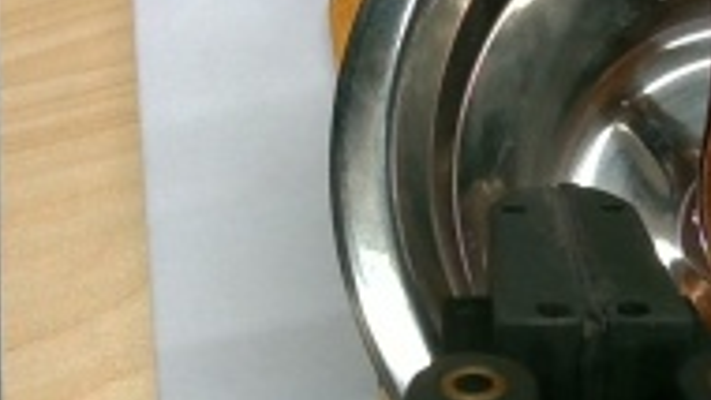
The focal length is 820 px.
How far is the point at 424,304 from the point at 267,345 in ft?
0.202

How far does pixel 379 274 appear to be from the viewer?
0.329 feet

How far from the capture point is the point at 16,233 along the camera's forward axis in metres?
0.196

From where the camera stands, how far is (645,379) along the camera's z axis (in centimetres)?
7.5

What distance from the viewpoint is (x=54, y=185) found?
19.9cm

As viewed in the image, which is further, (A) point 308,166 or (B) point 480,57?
(A) point 308,166

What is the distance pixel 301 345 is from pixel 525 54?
6.7 cm

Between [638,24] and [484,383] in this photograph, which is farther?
[638,24]

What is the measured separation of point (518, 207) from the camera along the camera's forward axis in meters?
0.105

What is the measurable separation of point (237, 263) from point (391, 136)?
0.062 meters

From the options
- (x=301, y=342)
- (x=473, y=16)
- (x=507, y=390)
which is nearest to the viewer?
(x=507, y=390)

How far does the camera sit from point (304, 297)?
15.5 cm

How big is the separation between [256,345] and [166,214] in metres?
0.033

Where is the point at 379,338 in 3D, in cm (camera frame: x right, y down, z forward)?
(0.3, 1.6, 9.7)

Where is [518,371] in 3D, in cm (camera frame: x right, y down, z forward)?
(1.5, 1.5, 7.1)

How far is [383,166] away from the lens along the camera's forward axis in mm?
107

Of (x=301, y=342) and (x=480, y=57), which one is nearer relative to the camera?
(x=480, y=57)

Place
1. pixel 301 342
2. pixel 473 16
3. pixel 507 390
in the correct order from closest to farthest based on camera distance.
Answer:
pixel 507 390
pixel 473 16
pixel 301 342

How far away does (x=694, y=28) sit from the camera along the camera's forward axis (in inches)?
5.34

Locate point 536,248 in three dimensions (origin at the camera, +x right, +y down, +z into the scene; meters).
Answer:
(0.021, 0.006, 0.090)

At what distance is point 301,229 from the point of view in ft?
0.524

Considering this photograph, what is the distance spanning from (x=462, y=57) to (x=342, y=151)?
0.090 feet
